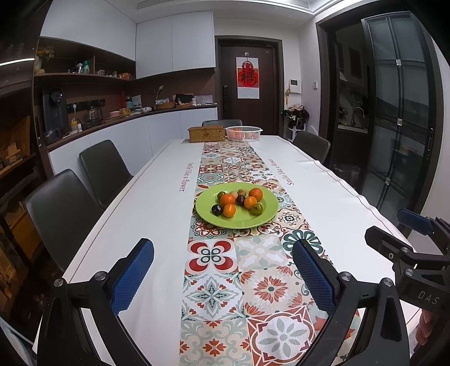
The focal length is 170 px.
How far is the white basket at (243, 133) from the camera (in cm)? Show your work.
Physical size ≈ 24.3 cm
Opposite edges: (226, 133), (260, 133)
Size in pixels = 260 − 226 = 34 px
Distance from the camera = focal length × physical size / size in pixels = 170 × 24.3 / 34 = 121.5 cm
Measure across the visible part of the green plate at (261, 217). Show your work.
Physical size ≈ 22.0 cm
Opposite edges: (195, 205), (278, 205)
Size in pixels = 278 − 195 = 83 px
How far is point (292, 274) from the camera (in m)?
0.27
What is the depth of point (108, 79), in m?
1.29
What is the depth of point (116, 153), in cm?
111.1
